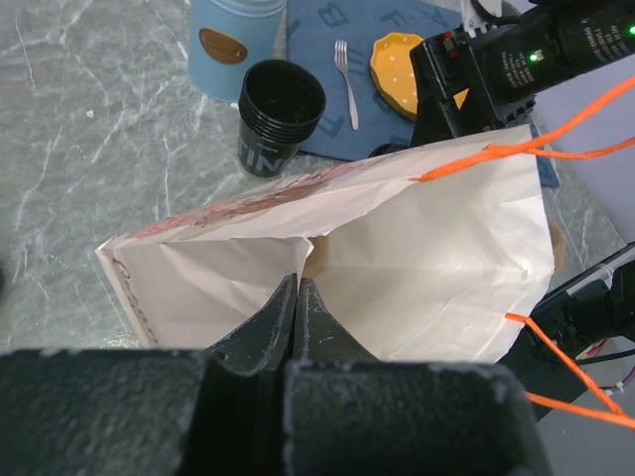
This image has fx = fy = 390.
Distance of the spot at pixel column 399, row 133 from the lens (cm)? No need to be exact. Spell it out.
sixty-one centimetres

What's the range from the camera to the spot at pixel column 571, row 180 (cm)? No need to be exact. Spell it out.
seventy-three centimetres

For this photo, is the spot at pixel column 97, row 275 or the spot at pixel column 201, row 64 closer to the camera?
the spot at pixel column 97, row 275

